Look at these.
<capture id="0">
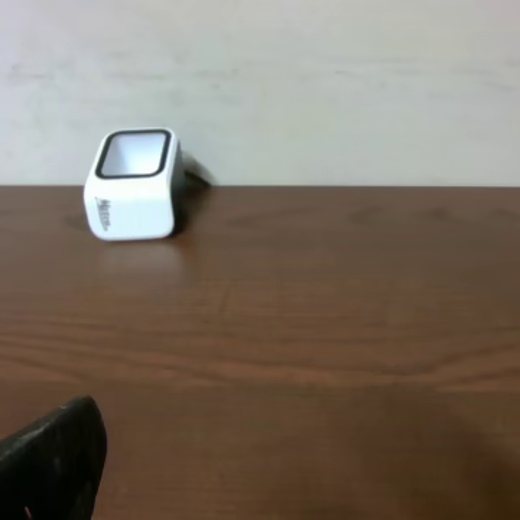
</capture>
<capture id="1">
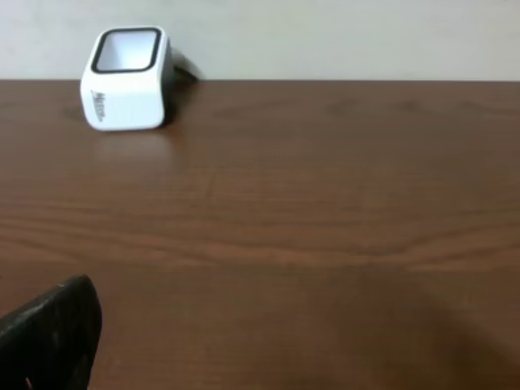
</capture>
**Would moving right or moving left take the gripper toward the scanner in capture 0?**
Left.

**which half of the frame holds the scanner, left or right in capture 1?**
Left.

